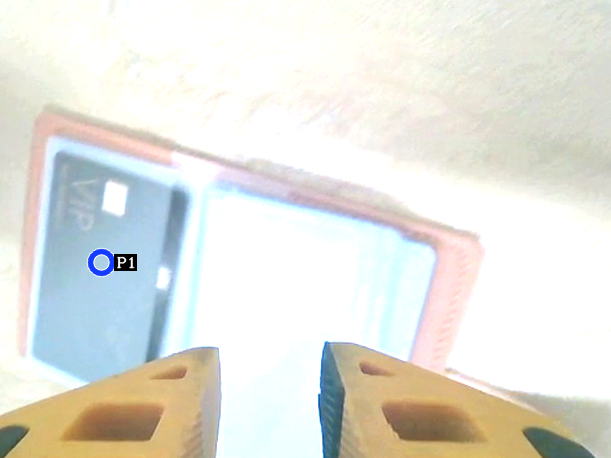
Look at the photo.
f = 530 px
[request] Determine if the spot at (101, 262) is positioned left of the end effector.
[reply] yes
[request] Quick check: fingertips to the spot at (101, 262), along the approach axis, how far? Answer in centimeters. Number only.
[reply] 8.8
